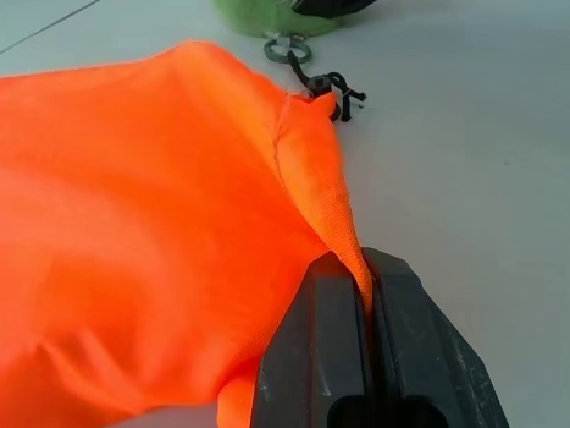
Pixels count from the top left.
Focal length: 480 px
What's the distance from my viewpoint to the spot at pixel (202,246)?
That's 4.5 in.
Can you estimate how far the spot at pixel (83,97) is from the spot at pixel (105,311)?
Around 3.4 in, point to point.
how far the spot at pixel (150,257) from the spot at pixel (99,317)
Close to 0.7 in.
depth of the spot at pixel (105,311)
Looks like 4.4 in.
